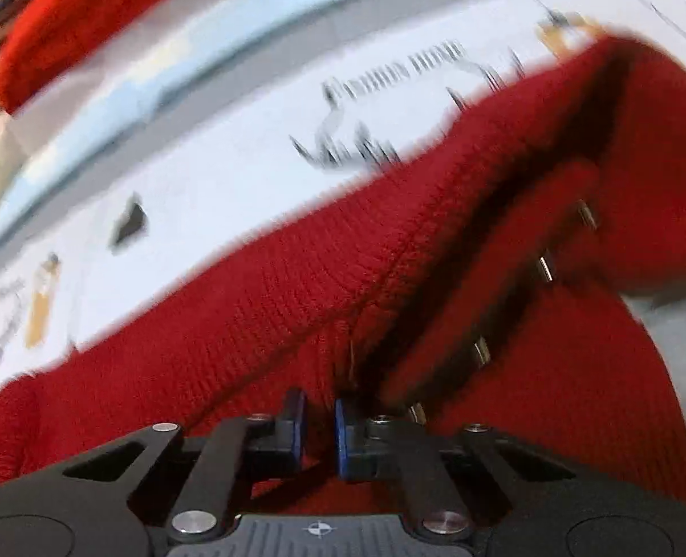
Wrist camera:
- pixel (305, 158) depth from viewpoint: 33.4 cm.
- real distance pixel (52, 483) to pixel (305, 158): 30.8 cm.
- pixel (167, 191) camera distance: 41.1 cm.
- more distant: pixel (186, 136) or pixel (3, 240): Pixel (3, 240).
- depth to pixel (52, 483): 5.7 cm.
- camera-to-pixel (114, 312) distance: 36.6 cm.
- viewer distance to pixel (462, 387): 15.6 cm.
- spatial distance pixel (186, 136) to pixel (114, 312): 21.5 cm.
